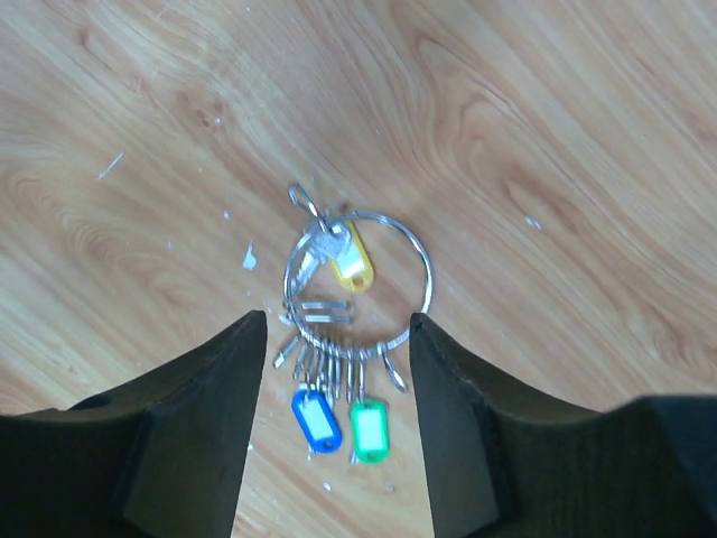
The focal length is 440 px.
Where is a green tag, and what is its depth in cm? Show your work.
Pixel: (370, 414)
Edges: (353, 432), (388, 430)
Size in the image = √((388 − 353)² + (432 − 430)²) = 35 px
True size ≈ 2.2 cm
Depth = focal length × true size / size in the image = 440 × 2.2 / 35 = 27.7 cm
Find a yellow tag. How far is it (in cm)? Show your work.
Pixel: (352, 268)
Edges: (332, 266), (365, 252)
Size in the image = √((365 − 332)² + (266 − 252)²) = 36 px
True size ≈ 2.1 cm
Depth = focal length × true size / size in the image = 440 × 2.1 / 36 = 25.7 cm
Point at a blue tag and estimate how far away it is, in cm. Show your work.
Pixel: (309, 406)
Edges: (302, 427), (332, 412)
Size in the image = √((332 − 302)² + (427 − 412)²) = 34 px
True size ≈ 2.2 cm
Depth = focal length × true size / size in the image = 440 × 2.2 / 34 = 28.5 cm
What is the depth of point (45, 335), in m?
0.283
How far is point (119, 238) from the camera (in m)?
0.258
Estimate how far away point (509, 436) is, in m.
0.055
